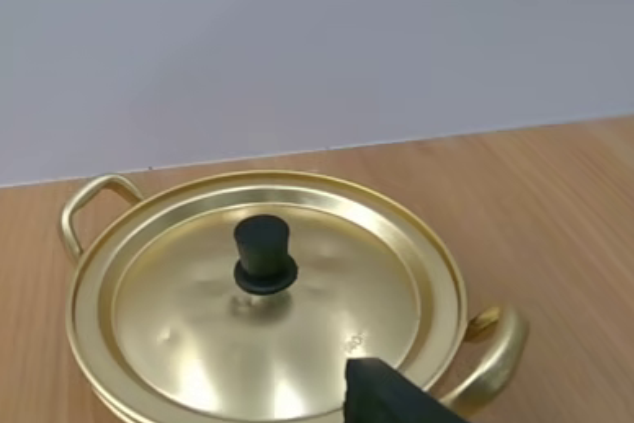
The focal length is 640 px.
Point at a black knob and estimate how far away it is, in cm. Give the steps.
Position in the image: (263, 255)
Edge pixels: (265, 214), (265, 294)
Span in pixels = 294 - 214 = 80 px
Physical span ≈ 3.3 cm
Distance from the camera = focal length · physical span / span in pixels = 640 · 3.3 / 80 = 26.4 cm
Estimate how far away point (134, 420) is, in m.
0.227
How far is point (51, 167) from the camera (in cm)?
48.4
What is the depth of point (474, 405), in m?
0.214
